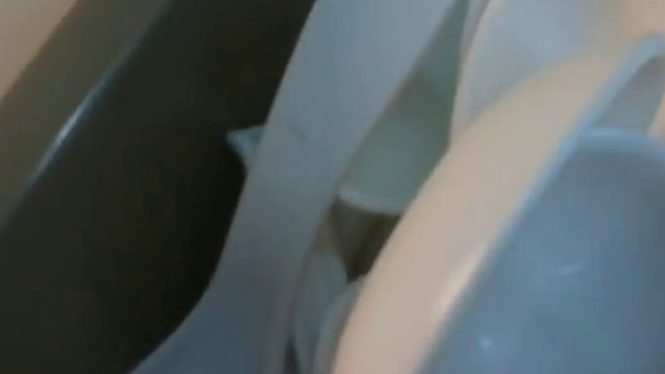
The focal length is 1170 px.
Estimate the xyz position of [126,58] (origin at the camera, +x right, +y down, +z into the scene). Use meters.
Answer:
(-0.033, -0.021, 0.189)

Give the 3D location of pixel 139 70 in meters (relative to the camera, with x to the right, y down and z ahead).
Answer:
(-0.032, -0.019, 0.192)

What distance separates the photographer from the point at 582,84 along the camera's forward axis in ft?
0.473

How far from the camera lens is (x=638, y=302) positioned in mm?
151

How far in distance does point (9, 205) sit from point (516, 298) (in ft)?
0.280

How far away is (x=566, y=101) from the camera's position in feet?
0.471

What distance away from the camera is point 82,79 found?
18.9cm

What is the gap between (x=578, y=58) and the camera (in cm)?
15.2

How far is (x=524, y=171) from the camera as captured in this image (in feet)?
0.453

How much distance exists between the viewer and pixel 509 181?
0.138 meters

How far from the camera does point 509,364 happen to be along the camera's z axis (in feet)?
0.476

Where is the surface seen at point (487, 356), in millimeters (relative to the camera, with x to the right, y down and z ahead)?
(19, 21, 143)

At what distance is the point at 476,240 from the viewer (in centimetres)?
13.6

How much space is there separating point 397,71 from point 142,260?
6.6cm

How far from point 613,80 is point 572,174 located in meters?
0.013

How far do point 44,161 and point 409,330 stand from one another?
7.6 cm
